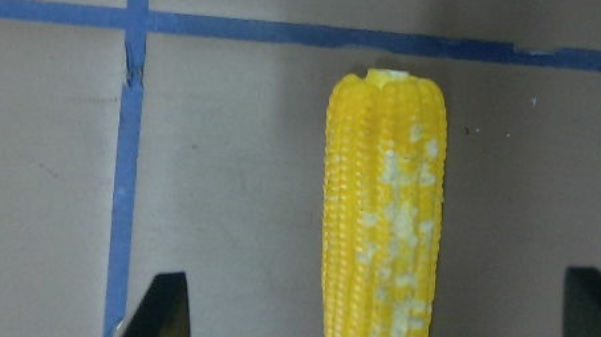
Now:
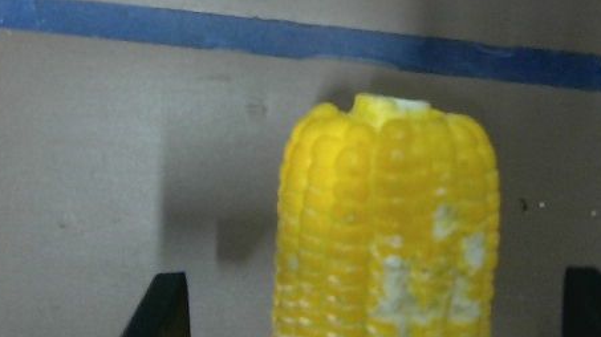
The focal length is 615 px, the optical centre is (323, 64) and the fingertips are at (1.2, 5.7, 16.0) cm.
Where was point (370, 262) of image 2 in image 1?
[378, 154]
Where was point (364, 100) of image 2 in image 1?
[373, 71]
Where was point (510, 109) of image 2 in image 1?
[457, 75]
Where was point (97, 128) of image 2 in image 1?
[215, 89]
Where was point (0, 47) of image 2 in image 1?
[156, 43]
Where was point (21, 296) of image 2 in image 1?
[170, 188]
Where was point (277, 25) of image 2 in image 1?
[320, 28]
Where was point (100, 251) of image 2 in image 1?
[217, 160]
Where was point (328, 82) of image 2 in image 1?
[351, 61]
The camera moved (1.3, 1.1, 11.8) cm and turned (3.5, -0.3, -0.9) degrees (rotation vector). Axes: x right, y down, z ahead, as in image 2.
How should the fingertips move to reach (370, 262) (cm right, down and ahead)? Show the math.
In image 1: (378, 154)
Lens distortion: small
Corrected for the turn = (378, 154) rotated by (-3.5, 0.3, 0.9) degrees = (380, 194)
Shift in y = 194 - 262 = -68 px
Pixels from centre = 194 - 64 = 130 px
Depth = (focal length · move down - pixels from centre · move ahead) / shift = (615 · 1.1 - 130 · 11.8) / (-68) = (676.5 - 1534) / (-68) = -857.5 / (-68) = 12.6 cm
Right of the camera = (x - centre x) · depth / focal length = (370 - 323) · 12.6 / 615 = 1.0 cm
Down from the camera = (y - centre y) · depth / focal length = (262 - 64) · 12.6 / 615 = 4.1 cm
Offset = (right, down, depth) - fingertips = (1.0, 4.1, 12.6) - (1.2, 5.7, 16.0) = (-0.2, -1.6, -3.4) cm
Between the fingers? no
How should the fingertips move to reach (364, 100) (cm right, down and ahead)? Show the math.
In image 1: (373, 71)
Lens distortion: small
Corrected for the turn = (373, 71) rotated by (-3.5, 0.3, 0.9) degrees = (376, 109)
Shift in x = 376 - 364 = 12 px
Pixels from centre = 376 - 323 = 53 px
Depth = (focal length · move right - pixels from centre · move ahead) / shift = (615 · 1.3 - 53 · 11.8) / 12 = (799.5 - 625.4) / 12 = 174.1 / 12 = 14.5 cm
Right of the camera = (x - centre x) · depth / focal length = (364 - 323) · 14.5 / 615 = 1.0 cm
Down from the camera = (y - centre y) · depth / focal length = (100 - 64) · 14.5 / 615 = 0.8 cm
Offset = (right, down, depth) - fingertips = (1.0, 0.8, 14.5) - (1.2, 5.7, 16.0) = (-0.2, -4.9, -1.5) cm
Between the fingers? no
